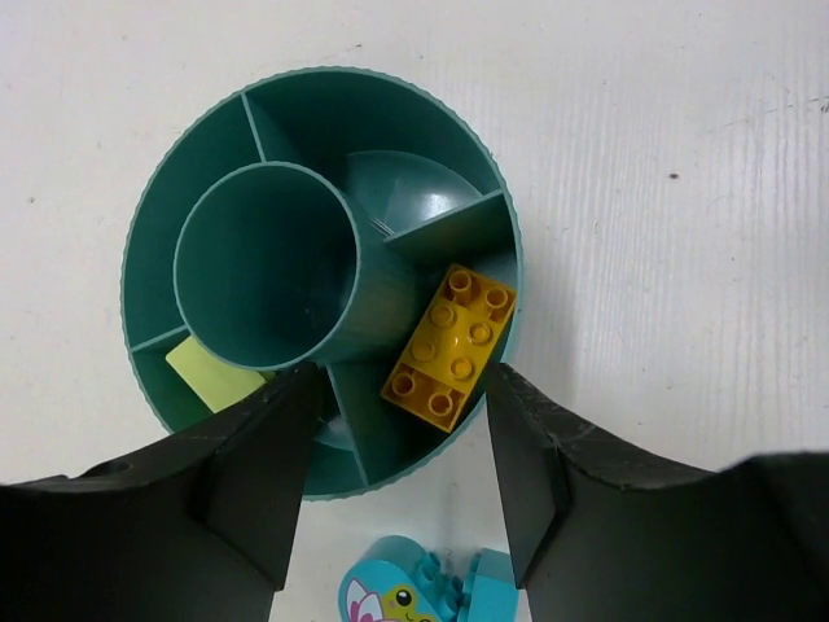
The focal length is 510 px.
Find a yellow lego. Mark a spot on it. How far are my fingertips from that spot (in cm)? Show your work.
Where the fingertips would meet: pixel (398, 373), depth ≈ 14.9 cm
Yellow lego: pixel (451, 347), depth ≈ 20.2 cm
Ahead = object depth - fingertip depth = 20.2 - 14.9 = 5.3 cm
Right of the fingertips ≈ 1.9 cm
Down from the fingertips ≈ -0.4 cm
Distance = √(ahead² + right² + down²) = √(5.3² + 1.9² + (-0.4)²) = 5.6 cm
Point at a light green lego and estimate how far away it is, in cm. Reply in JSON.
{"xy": [211, 376], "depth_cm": 16.9}
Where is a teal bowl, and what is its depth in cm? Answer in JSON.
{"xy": [299, 121], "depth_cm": 20.0}
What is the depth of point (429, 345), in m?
0.203
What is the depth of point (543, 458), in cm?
8.2
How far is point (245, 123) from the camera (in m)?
0.194
